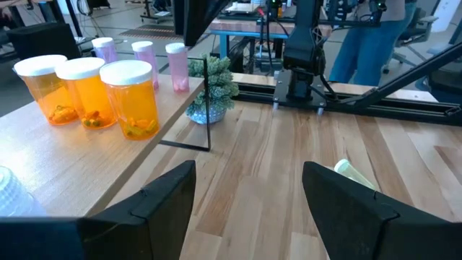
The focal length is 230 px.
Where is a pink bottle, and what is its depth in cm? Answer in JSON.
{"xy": [177, 50], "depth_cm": 30.1}
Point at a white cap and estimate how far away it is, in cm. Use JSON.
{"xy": [37, 66], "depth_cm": 23.5}
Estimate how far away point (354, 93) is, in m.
0.653
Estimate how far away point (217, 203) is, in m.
0.353
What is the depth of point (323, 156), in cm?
43.9
